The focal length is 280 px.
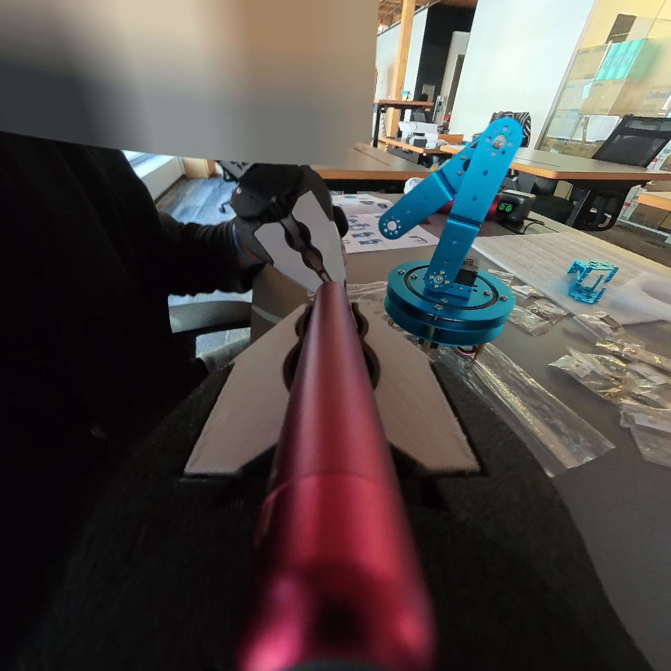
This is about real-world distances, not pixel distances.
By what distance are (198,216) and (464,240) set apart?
11.215ft

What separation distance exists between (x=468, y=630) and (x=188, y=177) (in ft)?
18.20

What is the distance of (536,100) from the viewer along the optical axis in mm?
4360

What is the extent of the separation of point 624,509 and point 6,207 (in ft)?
1.49

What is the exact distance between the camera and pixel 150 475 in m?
0.06

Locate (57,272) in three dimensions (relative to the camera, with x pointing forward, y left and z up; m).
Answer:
(0.201, 0.199, 0.045)

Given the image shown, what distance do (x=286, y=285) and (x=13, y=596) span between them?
35.9 centimetres

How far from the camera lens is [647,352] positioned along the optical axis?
322 millimetres

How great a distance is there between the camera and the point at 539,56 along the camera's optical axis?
4226mm

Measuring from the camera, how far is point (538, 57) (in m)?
4.24

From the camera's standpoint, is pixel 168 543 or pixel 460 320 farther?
pixel 460 320

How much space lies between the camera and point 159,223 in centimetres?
34.3

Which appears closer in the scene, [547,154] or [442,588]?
[442,588]

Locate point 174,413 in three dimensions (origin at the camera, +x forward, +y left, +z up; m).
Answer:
(0.076, 0.043, -0.021)

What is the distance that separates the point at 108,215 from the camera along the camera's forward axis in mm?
266

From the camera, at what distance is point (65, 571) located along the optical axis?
194mm

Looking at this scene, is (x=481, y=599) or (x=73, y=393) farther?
(x=73, y=393)

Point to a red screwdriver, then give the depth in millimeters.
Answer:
(326, 417), 59 millimeters
